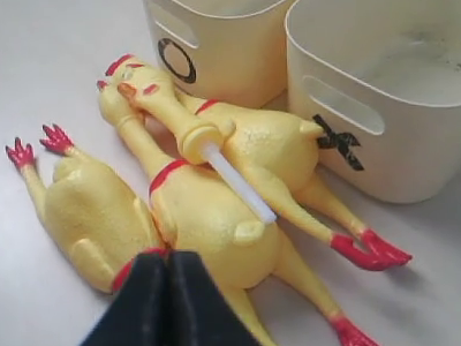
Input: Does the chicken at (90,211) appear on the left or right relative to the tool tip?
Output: left
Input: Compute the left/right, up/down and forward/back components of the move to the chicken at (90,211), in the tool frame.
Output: 6.2 cm to the left, 15.1 cm down, 33.1 cm forward
